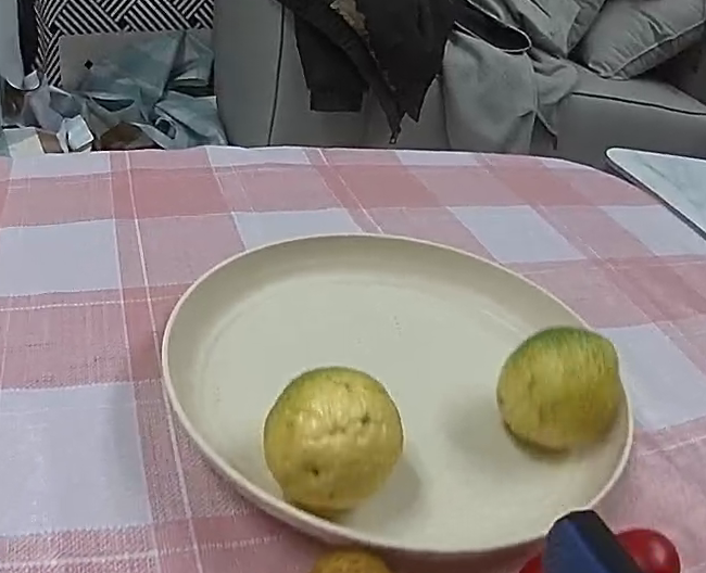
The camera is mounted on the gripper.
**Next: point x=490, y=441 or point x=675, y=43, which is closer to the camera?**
point x=490, y=441

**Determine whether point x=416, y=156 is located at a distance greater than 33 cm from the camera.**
yep

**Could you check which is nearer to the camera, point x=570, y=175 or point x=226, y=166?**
point x=226, y=166

